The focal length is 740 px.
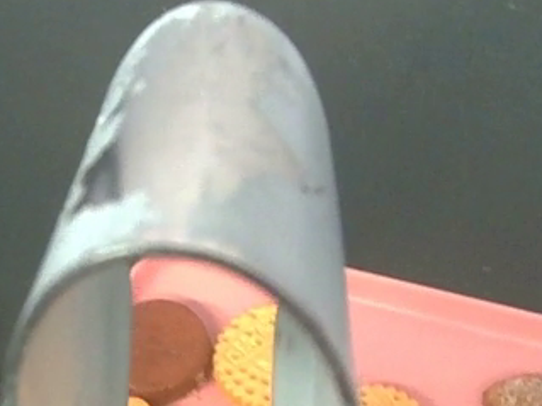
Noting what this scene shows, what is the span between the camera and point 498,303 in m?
0.322

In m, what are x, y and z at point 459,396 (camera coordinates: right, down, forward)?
(0.071, 0.074, 0.293)

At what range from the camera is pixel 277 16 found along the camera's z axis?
1.502 feet

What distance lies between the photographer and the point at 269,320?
0.304m

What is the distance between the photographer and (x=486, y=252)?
34.0cm

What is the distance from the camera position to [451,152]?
378 millimetres

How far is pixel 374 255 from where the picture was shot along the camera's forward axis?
13.39 inches

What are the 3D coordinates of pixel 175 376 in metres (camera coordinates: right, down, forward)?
(-0.038, 0.068, 0.284)

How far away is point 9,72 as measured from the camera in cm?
43.7

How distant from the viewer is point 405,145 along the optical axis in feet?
1.254

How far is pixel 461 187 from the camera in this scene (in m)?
0.363

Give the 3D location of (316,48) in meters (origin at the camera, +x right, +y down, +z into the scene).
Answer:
(0.025, -0.090, 0.435)
